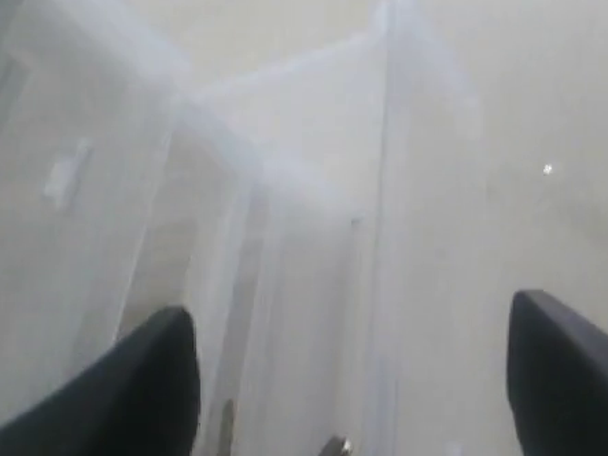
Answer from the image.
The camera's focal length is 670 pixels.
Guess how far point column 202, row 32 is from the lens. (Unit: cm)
61.2
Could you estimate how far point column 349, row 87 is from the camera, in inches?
17.8
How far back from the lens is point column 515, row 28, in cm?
39.3
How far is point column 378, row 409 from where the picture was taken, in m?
0.322
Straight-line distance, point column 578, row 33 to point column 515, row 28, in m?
0.041
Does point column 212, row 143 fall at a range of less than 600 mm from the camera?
Yes.
